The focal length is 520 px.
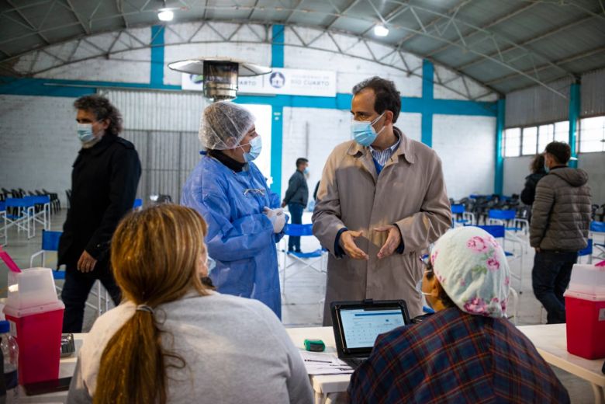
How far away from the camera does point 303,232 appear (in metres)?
5.37

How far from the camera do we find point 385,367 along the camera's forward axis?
1.23 meters

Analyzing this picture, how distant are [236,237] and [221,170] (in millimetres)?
300

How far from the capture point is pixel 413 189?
2.25 meters

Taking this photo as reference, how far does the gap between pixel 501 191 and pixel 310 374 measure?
55.1ft

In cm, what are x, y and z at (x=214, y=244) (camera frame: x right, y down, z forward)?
(-34, 17, 202)

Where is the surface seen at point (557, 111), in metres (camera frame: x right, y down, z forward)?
(7.05, -2.50, 14.27)

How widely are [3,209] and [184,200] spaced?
7.35 m

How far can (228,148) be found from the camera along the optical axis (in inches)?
88.2

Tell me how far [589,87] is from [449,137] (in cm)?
441

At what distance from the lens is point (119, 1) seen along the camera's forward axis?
1254cm

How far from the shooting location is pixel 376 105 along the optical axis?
2.26m

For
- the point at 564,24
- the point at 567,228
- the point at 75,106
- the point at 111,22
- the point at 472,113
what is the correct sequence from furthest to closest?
the point at 472,113, the point at 111,22, the point at 564,24, the point at 567,228, the point at 75,106

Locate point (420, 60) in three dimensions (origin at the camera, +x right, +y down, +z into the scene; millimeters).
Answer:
(3708, -4442, 16266)

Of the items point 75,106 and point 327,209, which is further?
point 75,106

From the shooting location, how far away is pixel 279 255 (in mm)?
8289

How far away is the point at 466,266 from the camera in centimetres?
117

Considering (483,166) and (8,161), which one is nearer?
(8,161)

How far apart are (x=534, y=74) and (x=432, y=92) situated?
302 centimetres

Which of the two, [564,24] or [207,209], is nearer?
[207,209]

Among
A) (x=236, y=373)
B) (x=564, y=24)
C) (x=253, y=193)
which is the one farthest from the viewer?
(x=564, y=24)

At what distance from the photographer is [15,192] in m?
12.8

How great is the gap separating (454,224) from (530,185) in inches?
111
